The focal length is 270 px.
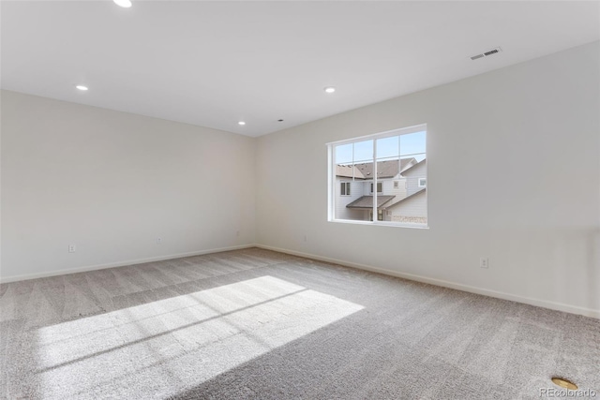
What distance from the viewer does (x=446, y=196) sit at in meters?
3.47

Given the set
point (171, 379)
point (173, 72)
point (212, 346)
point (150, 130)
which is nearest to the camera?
point (171, 379)

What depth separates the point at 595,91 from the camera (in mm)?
2541

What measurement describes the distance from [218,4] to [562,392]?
11.4 ft

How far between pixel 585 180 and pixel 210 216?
18.5ft

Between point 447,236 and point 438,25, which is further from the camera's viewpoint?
point 447,236

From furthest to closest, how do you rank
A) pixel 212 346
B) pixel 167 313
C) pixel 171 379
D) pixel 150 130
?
1. pixel 150 130
2. pixel 167 313
3. pixel 212 346
4. pixel 171 379

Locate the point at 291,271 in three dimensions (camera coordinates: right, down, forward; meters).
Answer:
(-0.14, 1.13, 4.27)

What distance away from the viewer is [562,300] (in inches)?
106

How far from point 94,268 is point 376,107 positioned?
5167mm

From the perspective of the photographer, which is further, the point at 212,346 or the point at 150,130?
the point at 150,130

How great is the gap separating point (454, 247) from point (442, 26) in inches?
97.4

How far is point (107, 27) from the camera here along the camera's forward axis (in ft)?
7.73

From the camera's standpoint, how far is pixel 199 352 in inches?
78.3

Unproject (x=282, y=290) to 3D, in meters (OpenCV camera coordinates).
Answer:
(-0.22, 1.14, 3.35)

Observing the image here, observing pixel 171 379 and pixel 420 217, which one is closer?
pixel 171 379

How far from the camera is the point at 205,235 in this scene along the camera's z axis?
5.63 meters

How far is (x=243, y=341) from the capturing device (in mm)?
2152

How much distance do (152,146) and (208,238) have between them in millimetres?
2094

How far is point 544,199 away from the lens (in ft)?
9.14

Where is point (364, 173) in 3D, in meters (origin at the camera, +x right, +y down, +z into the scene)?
(1.10, -0.45, 4.60)

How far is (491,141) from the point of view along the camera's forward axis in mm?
3111

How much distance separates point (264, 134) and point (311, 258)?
9.88 feet
